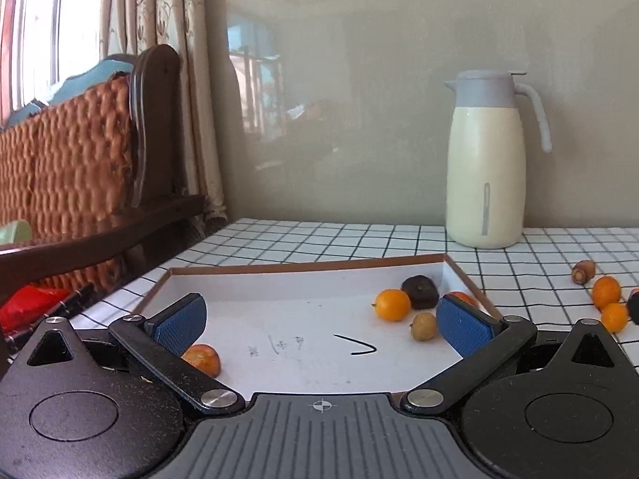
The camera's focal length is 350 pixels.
is a 9cm opening between the fingers too small for the bigger orange @ x=392, y=304? no
in the picture, is the bigger orange @ x=392, y=304 down or up relative to the jug @ x=486, y=191? down
Tell me: right or left, which way does the jug @ x=486, y=191 have to move to be centred across the width of the photo? left
Considering only the image's vertical axis, to reach the jug @ x=486, y=191, which way does the dark fruit @ x=420, y=289 need to move? up
Give the horizontal direction the dark fruit @ x=420, y=289 has to move in to be centred in the image. left
